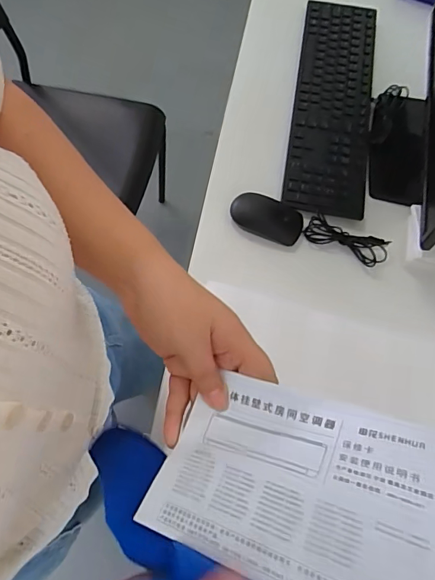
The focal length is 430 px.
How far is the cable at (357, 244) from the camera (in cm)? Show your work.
Opposite edges: (305, 225), (387, 257)
Actual size ≈ 13.0 cm
Size in pixels = √((387 - 305)² + (257 - 225)²) = 88 px
Depth = focal length · actual size / size in pixels = 430 · 13.0 / 88 = 63.5 cm
